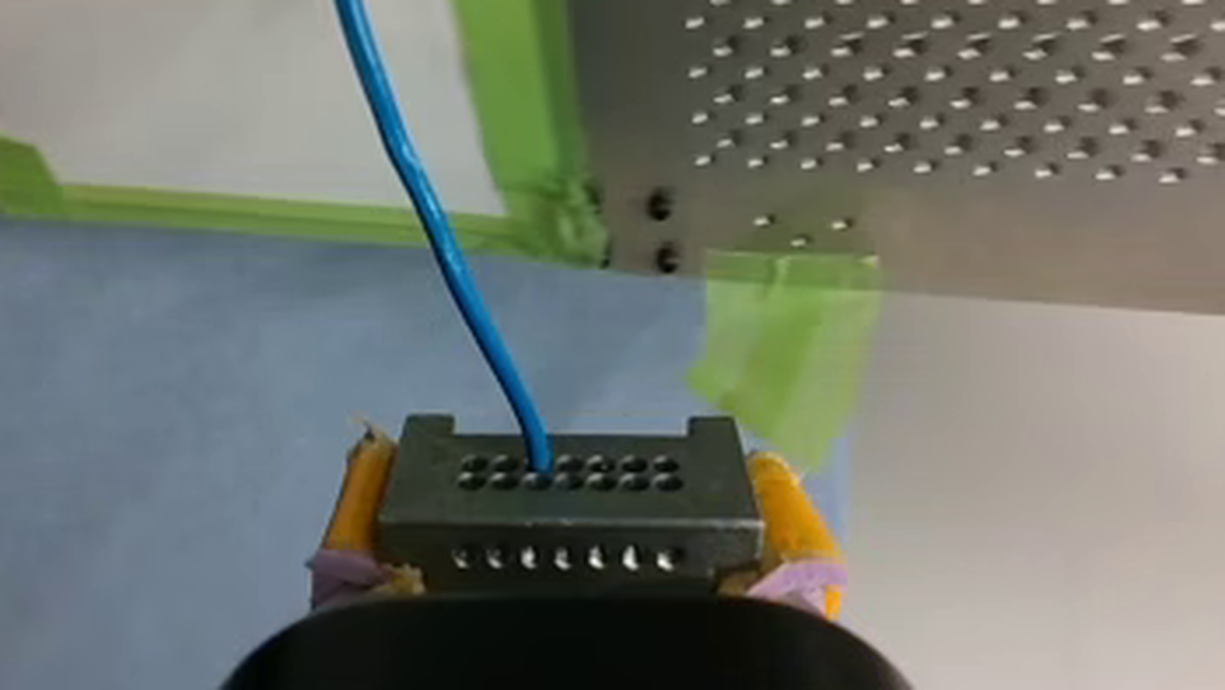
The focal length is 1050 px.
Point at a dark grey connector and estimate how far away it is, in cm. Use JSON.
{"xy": [554, 492], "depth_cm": 11.7}
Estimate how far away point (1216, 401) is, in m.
0.678
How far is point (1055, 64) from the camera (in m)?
0.343
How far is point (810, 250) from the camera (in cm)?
43.0
